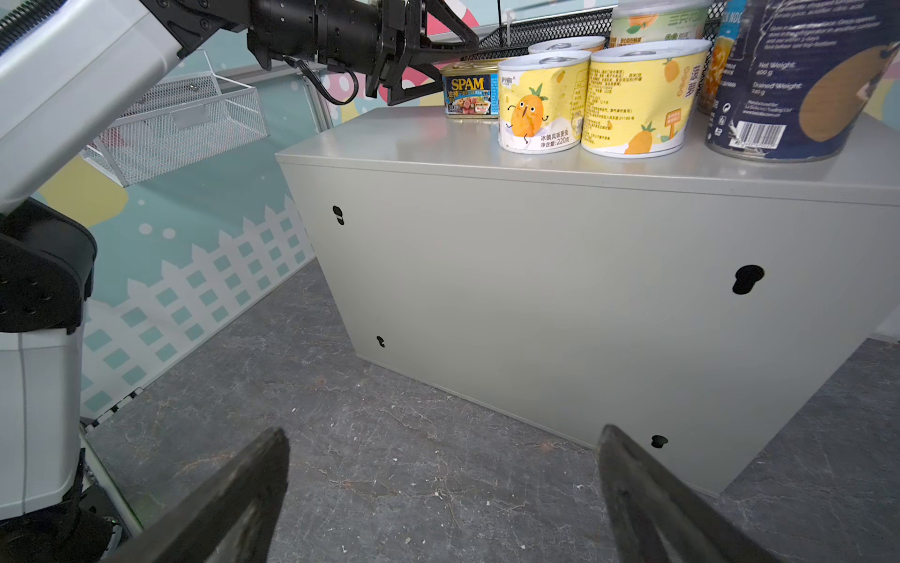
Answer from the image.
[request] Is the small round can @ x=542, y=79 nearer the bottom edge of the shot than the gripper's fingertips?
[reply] no
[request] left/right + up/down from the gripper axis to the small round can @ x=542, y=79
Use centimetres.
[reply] 8.0 right, 10.0 up
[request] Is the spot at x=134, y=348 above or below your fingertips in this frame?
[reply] above
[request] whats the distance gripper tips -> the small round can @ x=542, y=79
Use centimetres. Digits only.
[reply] 25.0
